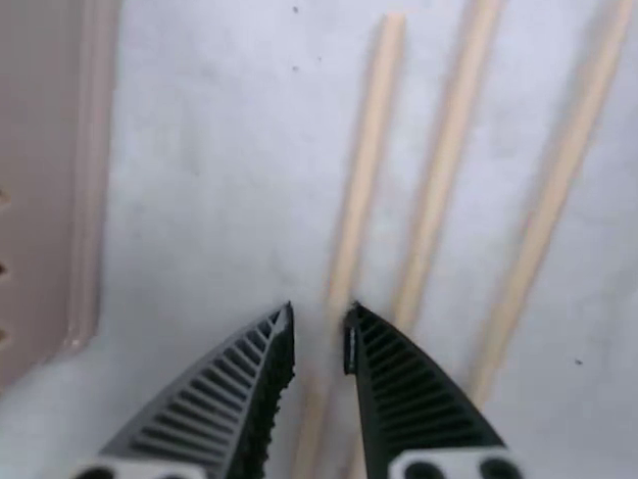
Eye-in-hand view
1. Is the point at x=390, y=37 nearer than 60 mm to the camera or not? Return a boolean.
False
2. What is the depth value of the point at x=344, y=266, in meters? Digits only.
0.123
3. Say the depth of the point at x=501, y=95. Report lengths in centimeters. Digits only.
10.8
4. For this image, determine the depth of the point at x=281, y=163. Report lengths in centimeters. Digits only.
12.0
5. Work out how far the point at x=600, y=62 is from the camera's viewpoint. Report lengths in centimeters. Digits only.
10.3
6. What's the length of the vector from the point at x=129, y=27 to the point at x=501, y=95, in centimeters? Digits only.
9.3
